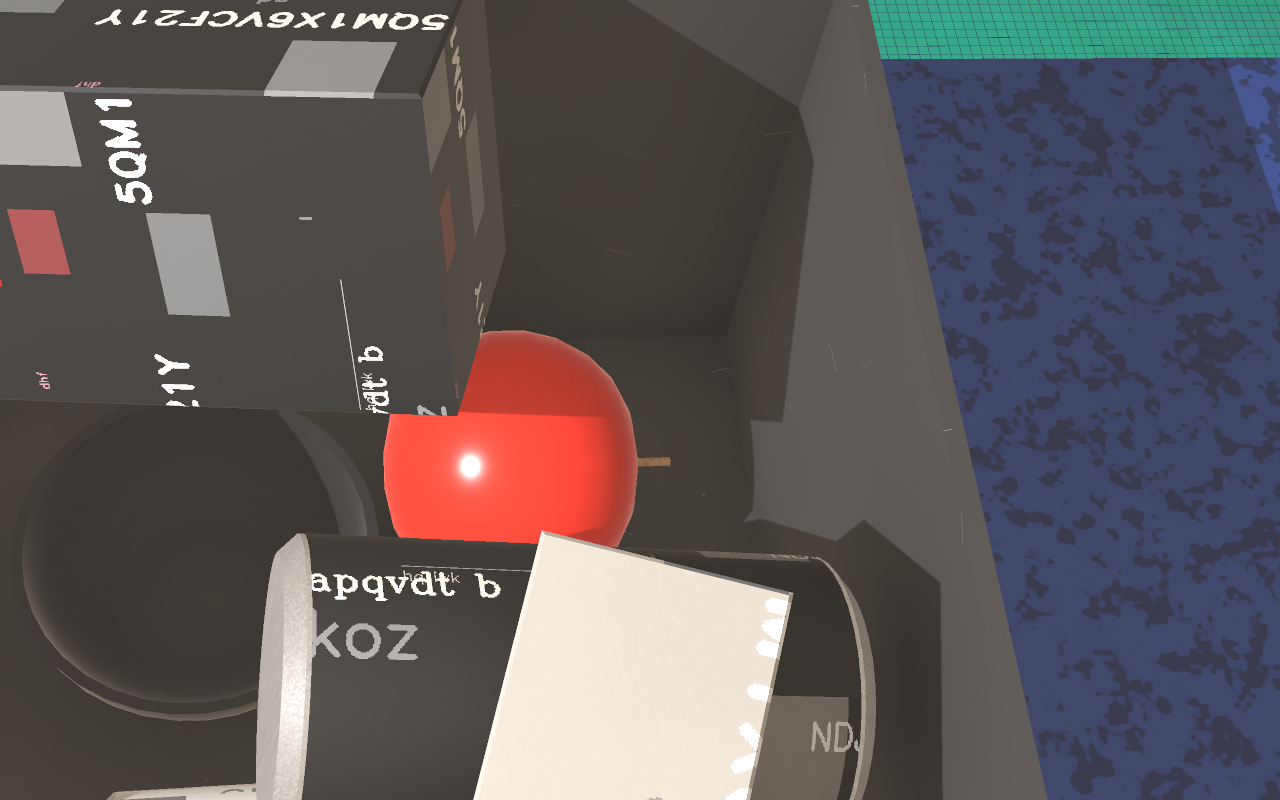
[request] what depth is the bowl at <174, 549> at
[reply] Approximately 51.2 cm
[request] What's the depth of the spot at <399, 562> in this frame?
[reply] Approximately 35.8 cm
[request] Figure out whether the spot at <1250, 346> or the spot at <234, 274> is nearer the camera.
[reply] The spot at <234, 274>
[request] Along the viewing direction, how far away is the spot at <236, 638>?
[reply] Approximately 50.1 cm
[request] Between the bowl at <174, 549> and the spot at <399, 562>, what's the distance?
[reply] Approximately 17.7 cm
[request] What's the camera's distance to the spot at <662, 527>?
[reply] Approximately 54.1 cm
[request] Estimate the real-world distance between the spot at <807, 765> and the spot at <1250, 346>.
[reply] Approximately 31.5 cm
